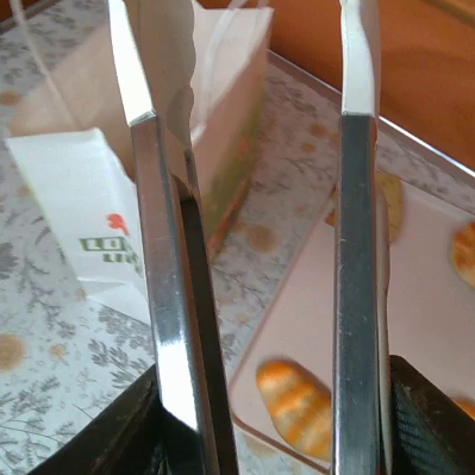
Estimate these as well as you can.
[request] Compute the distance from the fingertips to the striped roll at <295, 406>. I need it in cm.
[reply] 38 cm
